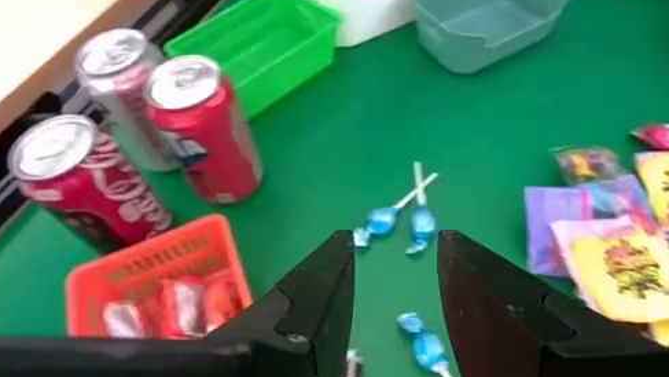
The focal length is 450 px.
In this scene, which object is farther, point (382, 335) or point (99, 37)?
point (99, 37)

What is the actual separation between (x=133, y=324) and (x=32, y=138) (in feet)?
0.474

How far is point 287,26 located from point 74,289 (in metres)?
0.358

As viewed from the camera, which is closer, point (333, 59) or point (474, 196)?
point (474, 196)

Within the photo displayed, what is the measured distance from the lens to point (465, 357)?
8.9 centimetres

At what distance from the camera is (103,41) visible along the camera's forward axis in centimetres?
35.3

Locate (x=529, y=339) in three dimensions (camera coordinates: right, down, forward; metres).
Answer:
(0.027, 0.021, 0.062)

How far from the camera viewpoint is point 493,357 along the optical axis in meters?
0.075

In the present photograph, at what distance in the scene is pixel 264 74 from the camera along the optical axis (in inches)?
16.58

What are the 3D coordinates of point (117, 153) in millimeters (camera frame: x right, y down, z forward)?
(-149, -24, 307)

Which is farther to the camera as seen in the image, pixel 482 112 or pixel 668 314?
pixel 482 112

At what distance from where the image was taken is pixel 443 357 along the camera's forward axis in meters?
0.299

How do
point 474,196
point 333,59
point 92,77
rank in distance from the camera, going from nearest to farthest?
point 92,77
point 474,196
point 333,59

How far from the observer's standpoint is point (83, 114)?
1.543 ft

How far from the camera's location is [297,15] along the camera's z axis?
0.498 m

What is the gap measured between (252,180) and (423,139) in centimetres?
16.4

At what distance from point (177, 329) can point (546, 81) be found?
0.406 metres

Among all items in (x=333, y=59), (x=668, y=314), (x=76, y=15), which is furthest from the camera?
(x=76, y=15)

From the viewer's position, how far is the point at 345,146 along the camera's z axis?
424mm

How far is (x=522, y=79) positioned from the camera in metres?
0.449

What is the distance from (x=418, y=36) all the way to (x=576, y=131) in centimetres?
19.3

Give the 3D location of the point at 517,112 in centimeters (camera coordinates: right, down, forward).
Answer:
(17.8, -7.4, 42.5)

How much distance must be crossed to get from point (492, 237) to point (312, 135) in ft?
0.629
